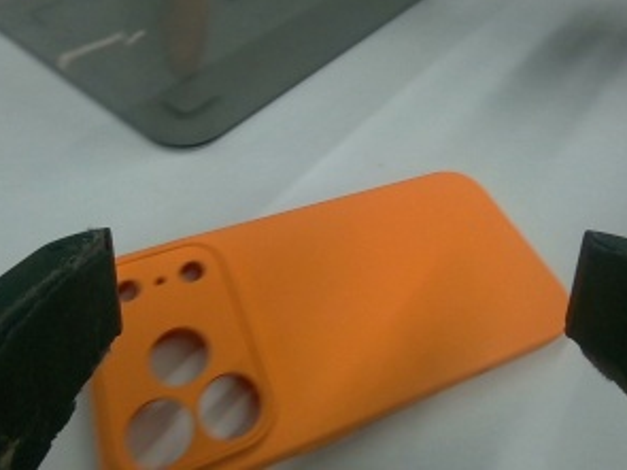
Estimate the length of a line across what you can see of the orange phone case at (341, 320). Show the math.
Physical size ≈ 15.1 cm
Edge pixels: (95, 386), (545, 267)
Size in the image = √((545 − 95)² + (386 − 267)²) = 465 px
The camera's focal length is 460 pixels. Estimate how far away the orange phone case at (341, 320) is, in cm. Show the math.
Distance = focal length × physical size / size in the image = 460 × 15.1 / 465 = 14.9 cm
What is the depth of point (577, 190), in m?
0.207
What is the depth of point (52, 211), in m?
0.177
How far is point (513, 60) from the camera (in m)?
0.266
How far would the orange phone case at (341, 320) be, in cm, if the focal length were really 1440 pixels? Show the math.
Distance = focal length × physical size / size in the image = 1440 × 15.1 / 465 = 46.8 cm
